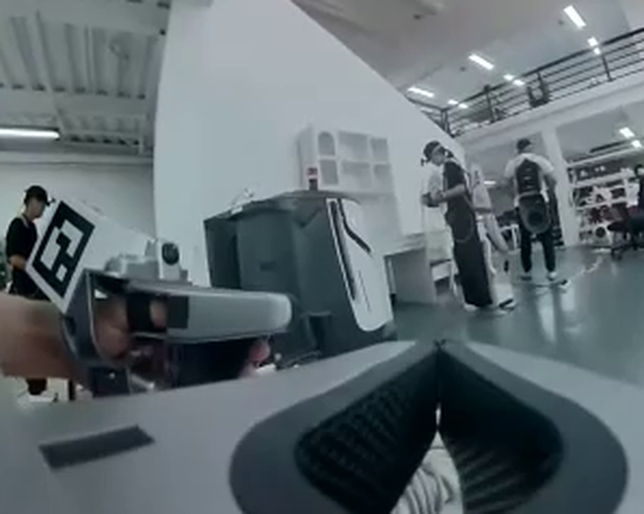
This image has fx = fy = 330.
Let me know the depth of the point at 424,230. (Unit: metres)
3.56 m.

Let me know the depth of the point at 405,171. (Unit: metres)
3.69 m.

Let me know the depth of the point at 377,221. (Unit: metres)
3.26 m.

